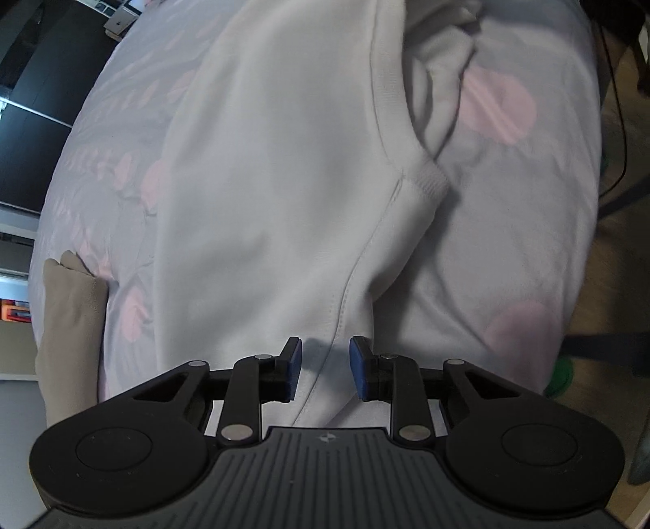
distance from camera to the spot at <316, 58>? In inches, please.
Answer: Approximately 6.6 in.
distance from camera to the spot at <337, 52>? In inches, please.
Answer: Approximately 6.7 in.
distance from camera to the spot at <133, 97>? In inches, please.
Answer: Approximately 20.9 in.
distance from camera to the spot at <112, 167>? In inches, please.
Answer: Approximately 18.7 in.
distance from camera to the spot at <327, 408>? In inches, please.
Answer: Approximately 6.4 in.
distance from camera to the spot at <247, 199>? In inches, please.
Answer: Approximately 7.2 in.
